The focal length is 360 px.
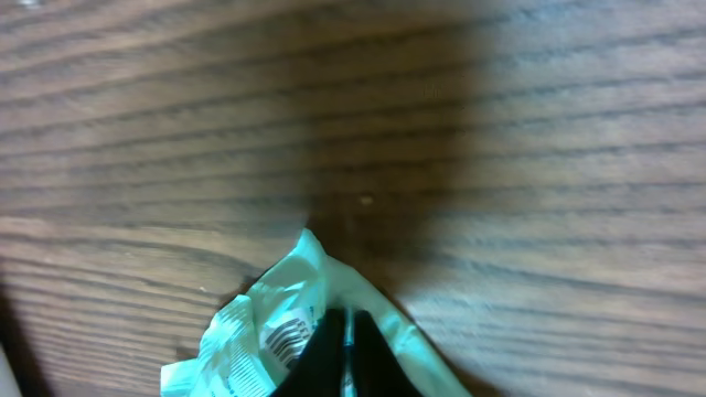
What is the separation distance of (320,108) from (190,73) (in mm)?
34

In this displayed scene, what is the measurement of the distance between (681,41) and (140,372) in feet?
0.60

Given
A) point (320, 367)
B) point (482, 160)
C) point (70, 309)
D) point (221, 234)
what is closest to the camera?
point (320, 367)

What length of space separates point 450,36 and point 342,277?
6.5 centimetres

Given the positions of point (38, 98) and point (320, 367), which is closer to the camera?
point (320, 367)

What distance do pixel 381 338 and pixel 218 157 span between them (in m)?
0.06

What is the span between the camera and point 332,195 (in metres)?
0.09

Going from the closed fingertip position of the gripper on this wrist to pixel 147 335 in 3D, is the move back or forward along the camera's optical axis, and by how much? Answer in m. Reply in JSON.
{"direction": "forward", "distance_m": 0.030}

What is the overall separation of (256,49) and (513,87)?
0.191 ft

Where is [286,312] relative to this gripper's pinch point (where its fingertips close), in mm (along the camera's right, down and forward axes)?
(-18, -2, 7)

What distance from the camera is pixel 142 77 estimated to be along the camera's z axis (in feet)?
0.30

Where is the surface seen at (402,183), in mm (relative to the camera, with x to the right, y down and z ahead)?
(13, -3, 88)

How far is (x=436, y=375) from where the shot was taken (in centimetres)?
10.4

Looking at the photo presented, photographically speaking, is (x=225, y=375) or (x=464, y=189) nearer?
(x=464, y=189)

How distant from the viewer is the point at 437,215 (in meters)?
0.09

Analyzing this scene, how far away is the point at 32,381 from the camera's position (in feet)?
0.48

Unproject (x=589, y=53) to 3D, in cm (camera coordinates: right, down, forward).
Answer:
(4.9, -2.9, 7.2)

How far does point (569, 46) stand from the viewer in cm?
7.2

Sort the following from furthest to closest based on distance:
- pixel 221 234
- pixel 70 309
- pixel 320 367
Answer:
pixel 70 309, pixel 221 234, pixel 320 367

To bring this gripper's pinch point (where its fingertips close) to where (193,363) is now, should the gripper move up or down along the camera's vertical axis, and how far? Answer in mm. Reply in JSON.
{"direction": "down", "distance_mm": 23}

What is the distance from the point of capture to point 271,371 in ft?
0.34

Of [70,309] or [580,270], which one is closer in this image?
[580,270]

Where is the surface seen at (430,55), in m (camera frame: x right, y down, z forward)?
(0.017, -0.031, 0.077)

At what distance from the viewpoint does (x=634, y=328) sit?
9.1 centimetres

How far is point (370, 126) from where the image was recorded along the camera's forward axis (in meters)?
0.09

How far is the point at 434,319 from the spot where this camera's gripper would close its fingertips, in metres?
0.03

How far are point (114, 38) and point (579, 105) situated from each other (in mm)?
110
